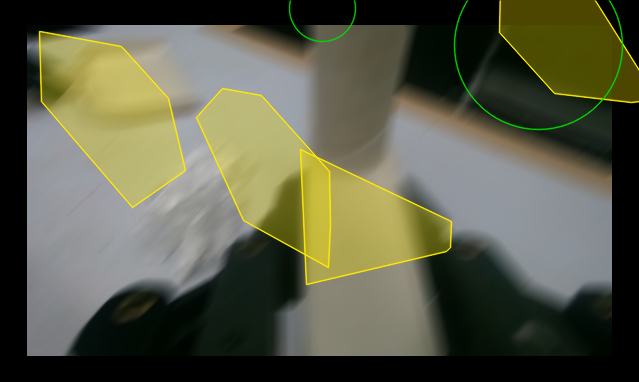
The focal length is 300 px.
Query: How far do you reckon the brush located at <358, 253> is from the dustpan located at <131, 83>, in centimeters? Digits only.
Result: 40
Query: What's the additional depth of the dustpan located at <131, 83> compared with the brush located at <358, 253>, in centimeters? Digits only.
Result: 29
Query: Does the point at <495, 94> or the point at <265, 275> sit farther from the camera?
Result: point at <495, 94>
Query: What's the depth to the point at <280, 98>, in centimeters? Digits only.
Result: 38
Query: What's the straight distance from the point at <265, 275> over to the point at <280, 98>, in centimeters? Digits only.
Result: 34
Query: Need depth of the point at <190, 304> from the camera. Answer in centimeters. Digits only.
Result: 7
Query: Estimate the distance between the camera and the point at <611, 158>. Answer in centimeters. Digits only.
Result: 138
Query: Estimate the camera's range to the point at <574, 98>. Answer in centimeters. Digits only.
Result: 128
